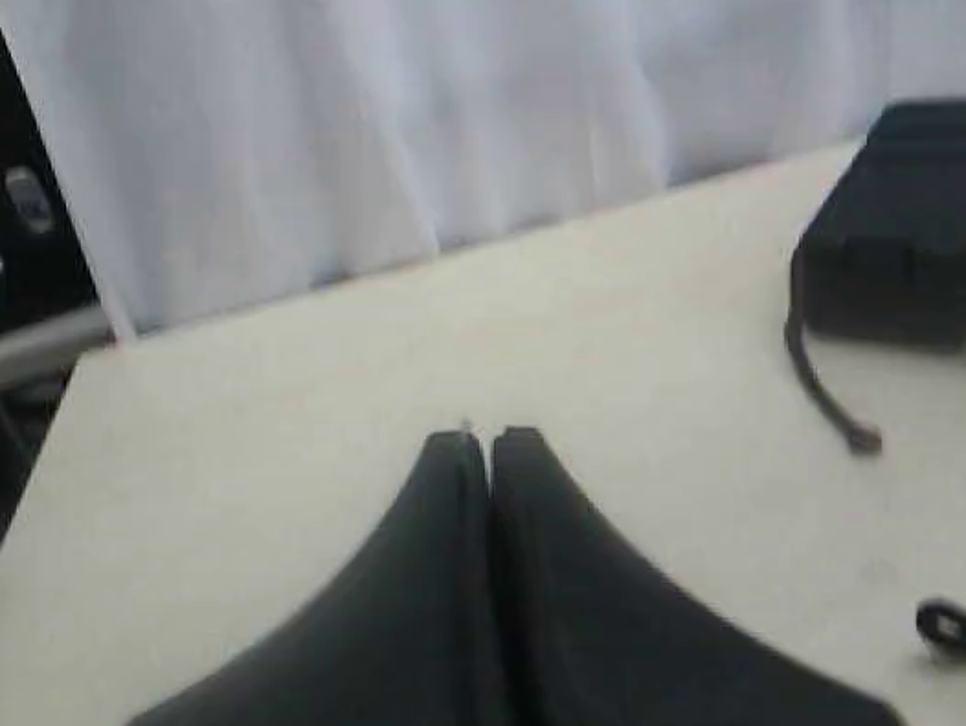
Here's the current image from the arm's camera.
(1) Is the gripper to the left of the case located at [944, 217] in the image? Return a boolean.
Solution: true
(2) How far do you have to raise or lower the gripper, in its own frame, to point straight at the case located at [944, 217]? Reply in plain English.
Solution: The up/down offset of the case located at [944, 217] from the tool axis, in the end effector's frame, is 4.9 cm down.
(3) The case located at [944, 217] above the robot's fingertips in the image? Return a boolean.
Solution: True.
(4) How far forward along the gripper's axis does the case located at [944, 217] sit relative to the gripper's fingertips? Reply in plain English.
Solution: Along where the gripper points, the separation between its tips and the case located at [944, 217] is 33.0 cm.
